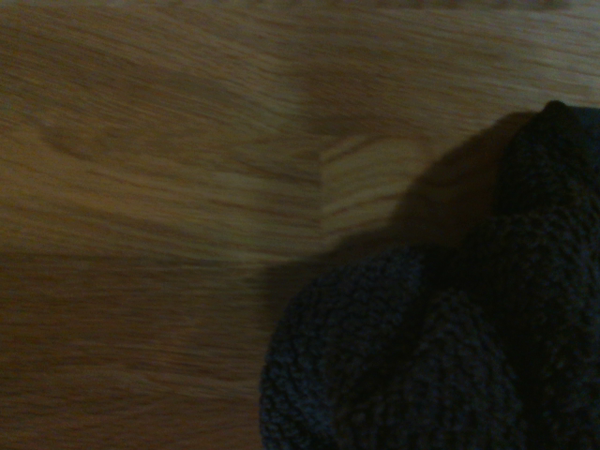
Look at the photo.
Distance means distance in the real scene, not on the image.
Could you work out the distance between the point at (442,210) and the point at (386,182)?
2.4 cm.
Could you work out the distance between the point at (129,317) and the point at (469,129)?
15.2 cm.
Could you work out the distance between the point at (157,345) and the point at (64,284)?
4.4 cm.
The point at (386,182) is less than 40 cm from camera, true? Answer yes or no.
Yes.
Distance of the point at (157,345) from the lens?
22.1 cm.
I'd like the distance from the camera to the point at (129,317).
22.3 cm.
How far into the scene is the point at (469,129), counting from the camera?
22.5 cm.
